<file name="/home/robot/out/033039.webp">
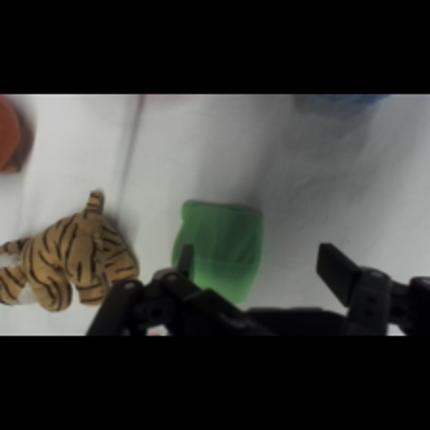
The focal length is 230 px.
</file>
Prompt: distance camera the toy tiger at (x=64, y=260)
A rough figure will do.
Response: 19 cm

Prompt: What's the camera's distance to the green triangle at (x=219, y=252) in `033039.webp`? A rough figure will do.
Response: 20 cm

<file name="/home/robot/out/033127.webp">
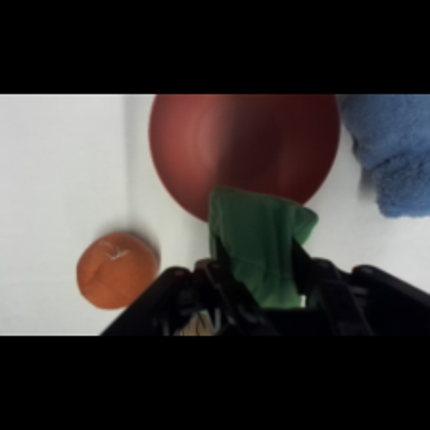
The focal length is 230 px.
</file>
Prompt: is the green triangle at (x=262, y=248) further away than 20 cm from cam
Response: No

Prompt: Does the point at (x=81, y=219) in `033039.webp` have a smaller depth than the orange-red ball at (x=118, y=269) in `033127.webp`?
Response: Yes

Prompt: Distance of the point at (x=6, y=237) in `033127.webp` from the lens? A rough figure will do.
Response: 33 cm

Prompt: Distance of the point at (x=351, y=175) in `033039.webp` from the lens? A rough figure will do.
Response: 23 cm

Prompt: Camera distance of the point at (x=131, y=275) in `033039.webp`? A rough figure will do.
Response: 25 cm

